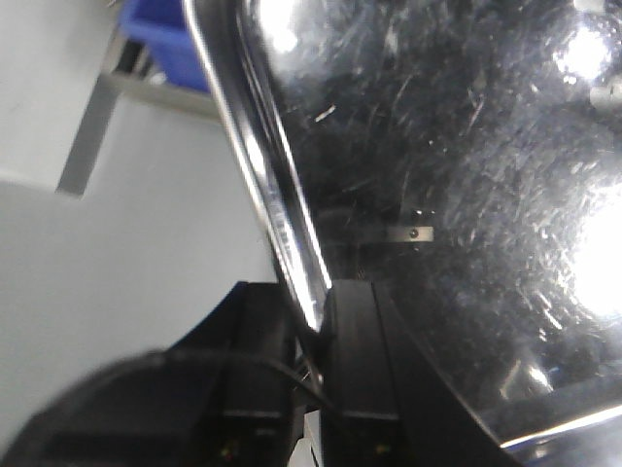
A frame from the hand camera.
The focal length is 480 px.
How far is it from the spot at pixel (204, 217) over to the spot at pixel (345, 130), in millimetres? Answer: 934 mm
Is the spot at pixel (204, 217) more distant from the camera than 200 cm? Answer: no
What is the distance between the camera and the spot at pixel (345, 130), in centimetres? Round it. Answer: 15 cm
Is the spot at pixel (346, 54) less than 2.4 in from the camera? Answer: no
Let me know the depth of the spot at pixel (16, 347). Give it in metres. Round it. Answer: 1.08 m
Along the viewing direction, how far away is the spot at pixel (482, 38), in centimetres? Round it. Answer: 16 cm
